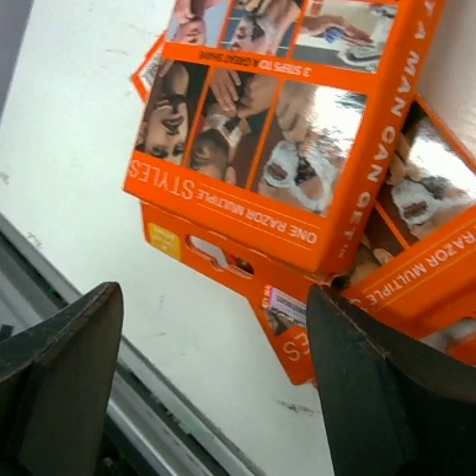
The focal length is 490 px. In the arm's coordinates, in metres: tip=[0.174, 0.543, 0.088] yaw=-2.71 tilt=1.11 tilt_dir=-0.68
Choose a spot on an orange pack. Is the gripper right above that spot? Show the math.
Orange pack: pixel (298, 35)
Going straight down, the gripper lands at: (278, 283)
Offset right in the picture ≈ 0.018 m
Offset up in the picture ≈ 0.084 m
Picture right, in the arm's axes = (cos(yaw), sin(yaw)) = (cos(-2.71), sin(-2.71)) = (-0.908, -0.418)
Picture up, in the arm's axes = (-sin(yaw), cos(yaw)) = (0.418, -0.908)
Move = offset right × picture right + offset up × picture up = 0.018 × (-0.908, -0.418) + 0.084 × (0.418, -0.908) = (0.019, -0.084) m
Goal = tip + move = (0.174, 0.543) + (0.019, -0.084) = (0.193, 0.459) m
Length of the move = √(0.019² + (-0.084)²) = 0.086 m
Lined up (within 0.02 m)? 0.086 ≥ 0.02, so no
